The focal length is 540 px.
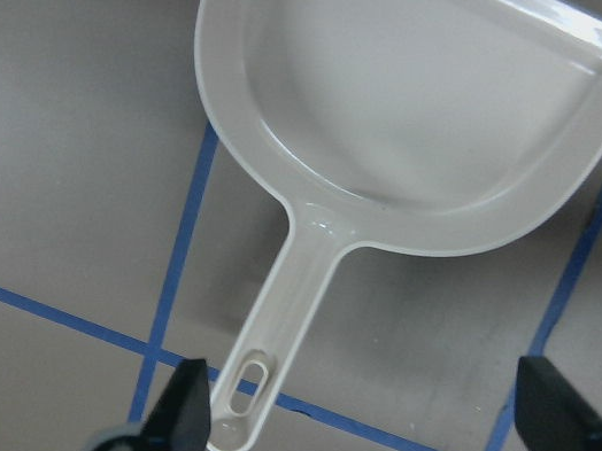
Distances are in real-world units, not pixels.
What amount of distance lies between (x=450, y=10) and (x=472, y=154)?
8.2cm

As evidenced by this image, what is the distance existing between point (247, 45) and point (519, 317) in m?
0.23

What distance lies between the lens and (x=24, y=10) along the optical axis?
1.119 feet

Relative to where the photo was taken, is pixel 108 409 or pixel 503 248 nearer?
pixel 503 248

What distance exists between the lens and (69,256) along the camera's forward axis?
0.36 metres

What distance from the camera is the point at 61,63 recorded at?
1.128 feet

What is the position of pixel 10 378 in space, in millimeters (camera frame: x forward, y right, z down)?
(387, -205, 108)

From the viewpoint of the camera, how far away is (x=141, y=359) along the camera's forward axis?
0.37 meters

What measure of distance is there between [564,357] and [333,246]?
17.4 centimetres

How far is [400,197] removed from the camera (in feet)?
1.06

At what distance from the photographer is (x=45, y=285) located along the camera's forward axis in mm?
371

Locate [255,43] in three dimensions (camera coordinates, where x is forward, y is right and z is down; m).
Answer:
(0.320, -0.027, -0.108)

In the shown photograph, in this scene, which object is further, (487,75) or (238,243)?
(238,243)

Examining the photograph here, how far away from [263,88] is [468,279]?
17.2 centimetres

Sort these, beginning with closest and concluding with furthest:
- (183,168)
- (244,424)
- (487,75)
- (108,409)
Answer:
(244,424), (487,75), (183,168), (108,409)

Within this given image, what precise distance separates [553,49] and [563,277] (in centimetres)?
13.4

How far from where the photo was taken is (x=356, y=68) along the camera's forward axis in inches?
12.49

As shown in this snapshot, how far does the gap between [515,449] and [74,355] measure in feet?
1.00

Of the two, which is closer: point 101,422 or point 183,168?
point 183,168

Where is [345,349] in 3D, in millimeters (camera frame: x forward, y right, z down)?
(350, 29, 81)

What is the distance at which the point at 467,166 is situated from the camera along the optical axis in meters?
0.32

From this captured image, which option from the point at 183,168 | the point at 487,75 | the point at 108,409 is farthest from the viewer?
the point at 108,409

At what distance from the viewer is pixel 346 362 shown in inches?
13.84
